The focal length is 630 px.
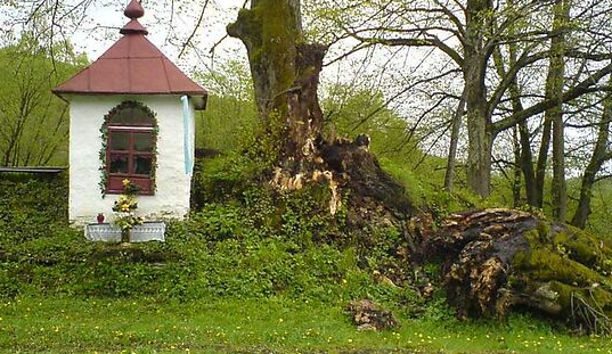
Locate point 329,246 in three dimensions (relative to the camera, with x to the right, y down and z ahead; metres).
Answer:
(0.42, 1.23, 11.20)

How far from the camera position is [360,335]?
8.20 metres

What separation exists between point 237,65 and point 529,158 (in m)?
10.0

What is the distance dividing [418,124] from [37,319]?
13125 mm

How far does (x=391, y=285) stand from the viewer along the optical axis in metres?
10.7

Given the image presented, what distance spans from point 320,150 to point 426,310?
4026mm

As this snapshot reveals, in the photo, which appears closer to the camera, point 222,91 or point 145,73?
point 145,73

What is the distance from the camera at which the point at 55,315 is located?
27.7ft

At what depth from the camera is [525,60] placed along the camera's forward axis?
16373mm

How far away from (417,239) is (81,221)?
5.98 metres

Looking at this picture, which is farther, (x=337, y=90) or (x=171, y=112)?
(x=337, y=90)

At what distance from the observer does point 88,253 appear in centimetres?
1007

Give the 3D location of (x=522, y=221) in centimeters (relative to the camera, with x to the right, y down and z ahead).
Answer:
(362, 74, 1050)

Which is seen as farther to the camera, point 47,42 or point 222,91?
point 222,91

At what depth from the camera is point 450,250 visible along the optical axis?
36.9 ft

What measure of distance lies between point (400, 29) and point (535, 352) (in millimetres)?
9536

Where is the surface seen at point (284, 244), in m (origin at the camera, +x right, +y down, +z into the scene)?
(-0.37, 1.16, 10.98)

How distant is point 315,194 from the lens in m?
11.7

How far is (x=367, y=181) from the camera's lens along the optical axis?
12500 millimetres

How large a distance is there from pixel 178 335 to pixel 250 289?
90.0 inches

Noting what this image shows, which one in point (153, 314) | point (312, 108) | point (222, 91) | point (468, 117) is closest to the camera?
point (153, 314)

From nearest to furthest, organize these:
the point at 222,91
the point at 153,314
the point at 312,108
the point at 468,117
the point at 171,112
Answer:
the point at 153,314 < the point at 171,112 < the point at 312,108 < the point at 468,117 < the point at 222,91

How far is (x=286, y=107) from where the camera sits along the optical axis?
12379 mm
